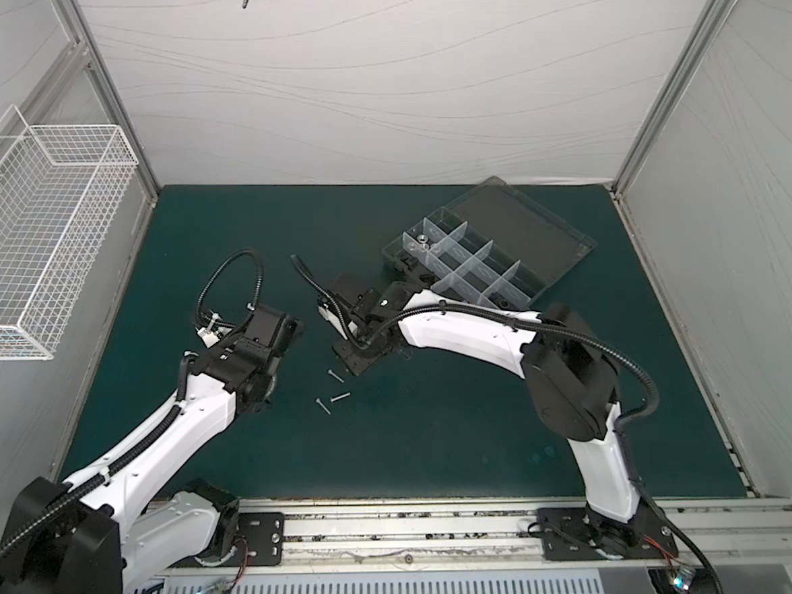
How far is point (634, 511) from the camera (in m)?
0.64
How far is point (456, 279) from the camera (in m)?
1.02
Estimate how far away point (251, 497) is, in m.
0.79
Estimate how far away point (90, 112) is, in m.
1.01
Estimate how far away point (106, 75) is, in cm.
101.5
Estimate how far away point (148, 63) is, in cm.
101.1
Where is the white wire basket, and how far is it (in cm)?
(3, 269), 69.7 cm
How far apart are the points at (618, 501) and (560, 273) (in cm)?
50.7
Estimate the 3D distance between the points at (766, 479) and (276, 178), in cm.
116.7
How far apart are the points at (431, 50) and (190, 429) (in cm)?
80.8
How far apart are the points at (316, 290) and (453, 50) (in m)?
0.58
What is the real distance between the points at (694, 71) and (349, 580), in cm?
113.0
